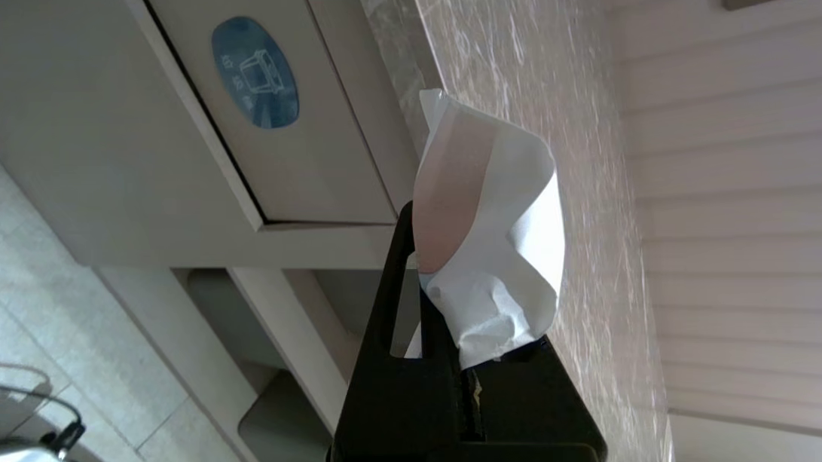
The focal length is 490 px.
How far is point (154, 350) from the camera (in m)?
1.003
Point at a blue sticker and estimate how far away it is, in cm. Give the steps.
Position in the image: (255, 73)
Edge pixels: (229, 20), (282, 126)
Size in pixels = sqrt((282 - 229)^2 + (126 - 20)^2) = 119 px
Real size: about 9.8 cm
Depth = focal length * real size / size in pixels = 490 * 9.8 / 119 = 40.4 cm
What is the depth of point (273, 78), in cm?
41.9
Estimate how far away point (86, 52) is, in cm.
51.8
